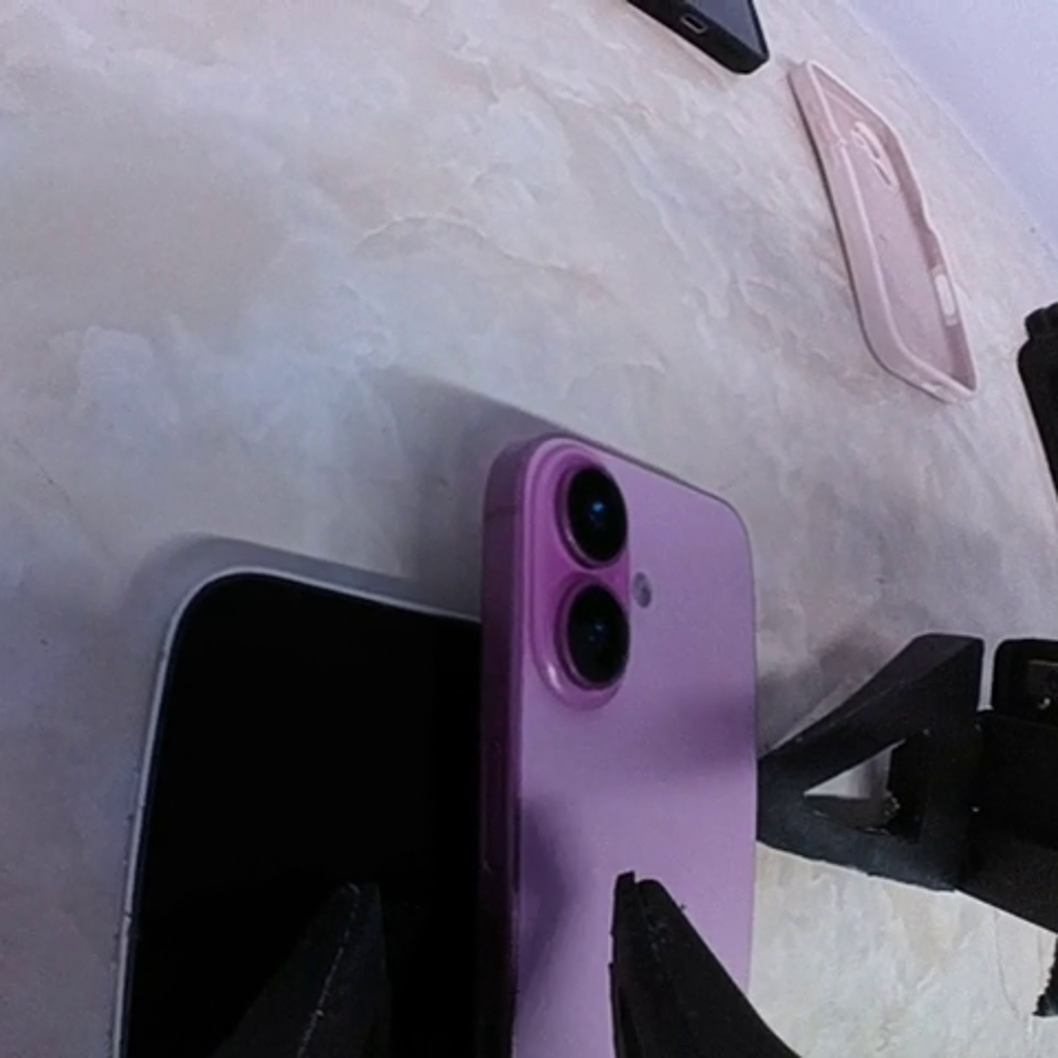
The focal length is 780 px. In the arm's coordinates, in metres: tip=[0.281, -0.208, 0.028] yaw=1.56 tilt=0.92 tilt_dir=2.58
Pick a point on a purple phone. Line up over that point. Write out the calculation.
Purple phone: at (620, 574)
Where the gripper would land: (479, 910)
Error right in the image ~ 0.022 m
Error up in the image ~ 0.049 m
Image right, in the arm's axes = (cos(yaw), sin(yaw)) = (cos(1.56), sin(1.56)) = (0.011, 1.000)
Image up, in the arm's axes = (-sin(yaw), cos(yaw)) = (-1.000, 0.011)
Move = error right * image right + error up * image up = 0.022 * (0.011, 1.000) + 0.049 * (-1.000, 0.011) = (-0.049, 0.023) m
New position = tip + move = (0.281, -0.208) + (-0.049, 0.023) = (0.232, -0.185) m
Distance to move = sqrt((-0.049)**2 + 0.023**2) = 0.054 m
Lined up before the move (within 0.02 m)? 0.054 >= 0.02, so no
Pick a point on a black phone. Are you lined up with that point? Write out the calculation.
Black phone: at (741, 42)
Where the gripper would land: (479, 910)
Error right in the image ~ 0.116 m
Error up in the image ~ 0.253 m
Image right, in the arm's axes = (cos(yaw), sin(yaw)) = (cos(1.56), sin(1.56)) = (0.011, 1.000)
Image up, in the arm's axes = (-sin(yaw), cos(yaw)) = (-1.000, 0.011)
Move = error right * image right + error up * image up = 0.116 * (0.011, 1.000) + 0.253 * (-1.000, 0.011) = (-0.252, 0.119) m
New position = tip + move = (0.281, -0.208) + (-0.252, 0.119) = (0.029, -0.089) m
Distance to move = sqrt((-0.252)**2 + 0.119**2) = 0.279 m
Lined up (within 0.02 m)? 0.279 >= 0.02, so no
